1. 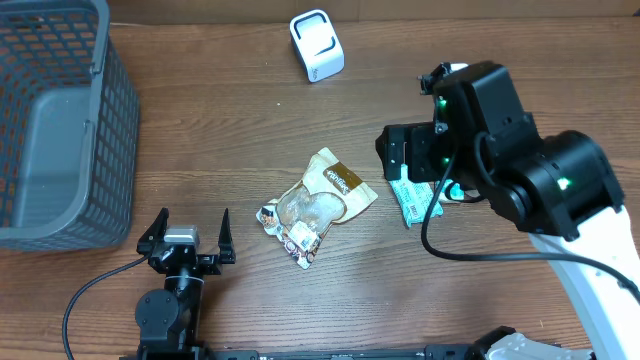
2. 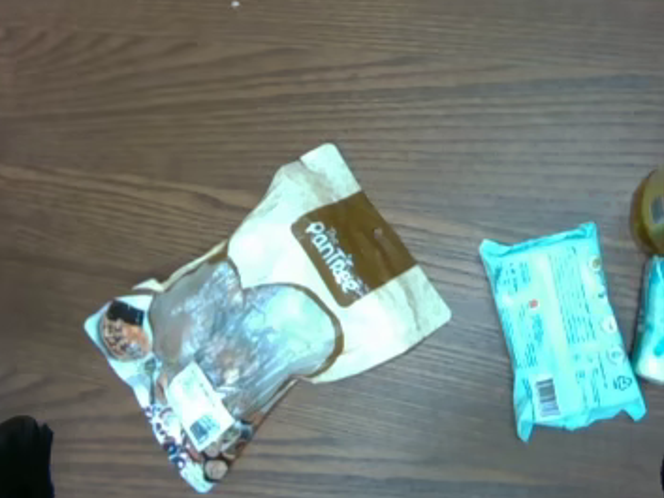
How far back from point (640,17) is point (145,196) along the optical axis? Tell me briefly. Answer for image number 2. Point (145,196) is farther by 78 millimeters.
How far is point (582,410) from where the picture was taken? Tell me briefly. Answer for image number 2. 370 millimeters from the camera.
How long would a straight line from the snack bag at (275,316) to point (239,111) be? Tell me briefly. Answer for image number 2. 169 millimeters
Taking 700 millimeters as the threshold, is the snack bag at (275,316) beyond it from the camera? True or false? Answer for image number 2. False.
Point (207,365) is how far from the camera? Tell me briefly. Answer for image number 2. Its depth is about 428 millimeters.
